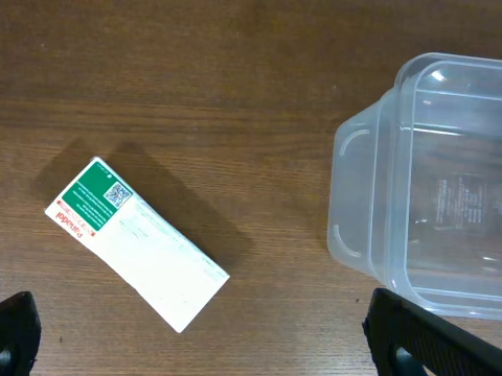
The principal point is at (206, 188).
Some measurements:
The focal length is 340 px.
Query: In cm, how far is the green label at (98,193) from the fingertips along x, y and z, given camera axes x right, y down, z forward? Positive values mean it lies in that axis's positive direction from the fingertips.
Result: (-7.0, -3.1, 12.8)
